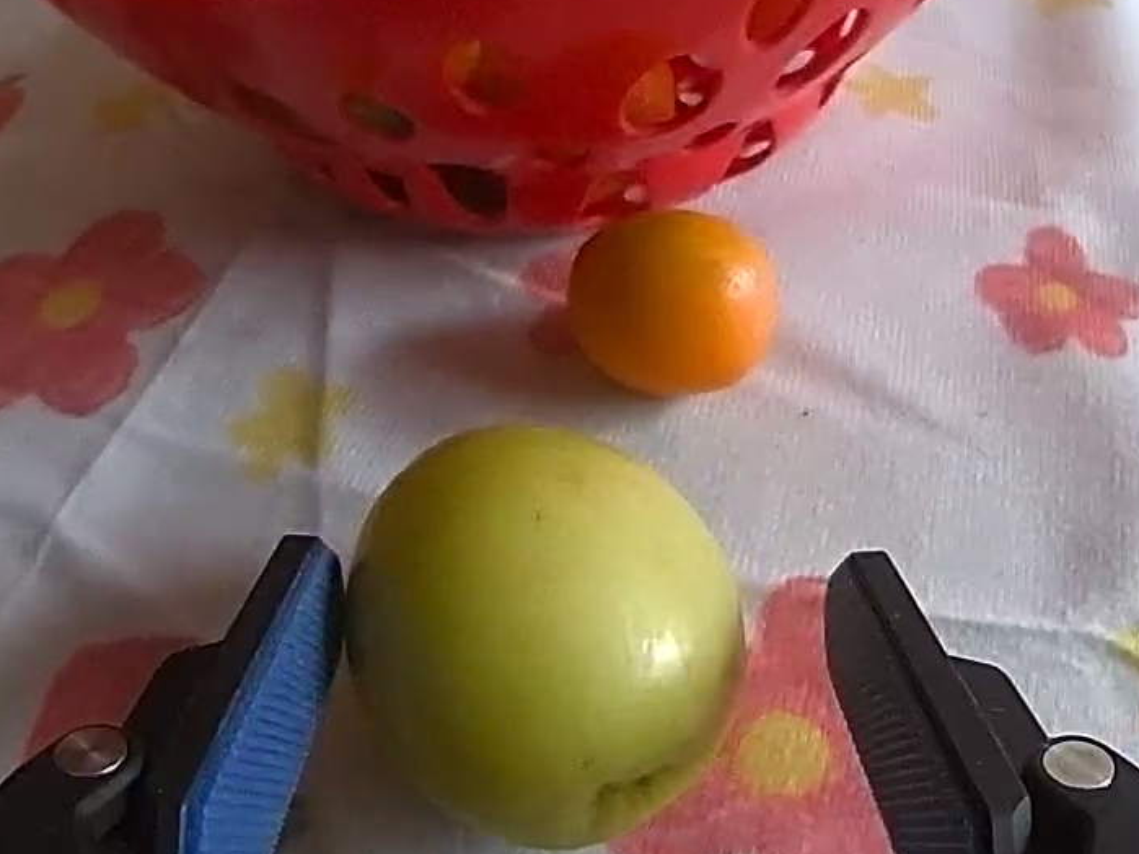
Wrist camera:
Q: Judging sizes from this photo as if everything were the same distance away, would you underestimate or overestimate the size of the small orange at <672, 300> relative to the green apple?
A: underestimate
Q: If someone denied that the small orange at <672, 300> is nearer the camera than the green apple, would they be right or wrong?
A: right
